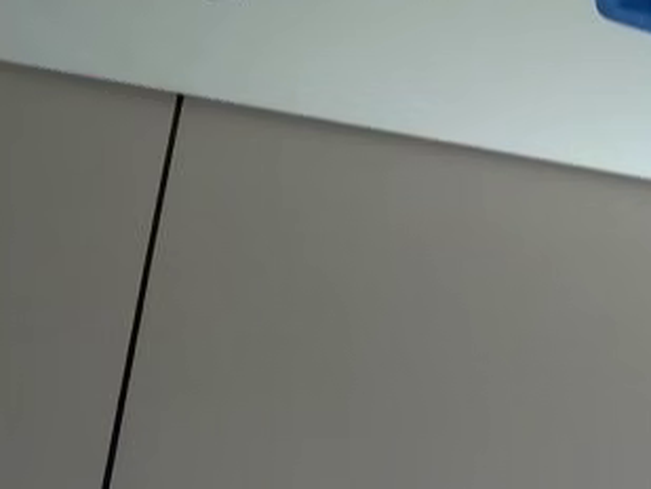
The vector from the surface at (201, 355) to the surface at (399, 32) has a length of 0.230 metres.
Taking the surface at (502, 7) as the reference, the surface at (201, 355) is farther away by 0.077 metres.
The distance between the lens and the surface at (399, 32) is 0.487 metres.
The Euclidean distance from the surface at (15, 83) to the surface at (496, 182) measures 0.336 metres.
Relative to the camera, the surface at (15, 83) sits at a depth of 0.566 metres.
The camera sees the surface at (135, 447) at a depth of 0.505 metres.
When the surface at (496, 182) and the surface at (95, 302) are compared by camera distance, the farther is the surface at (496, 182).
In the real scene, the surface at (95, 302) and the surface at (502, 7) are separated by 0.299 metres, point to point.
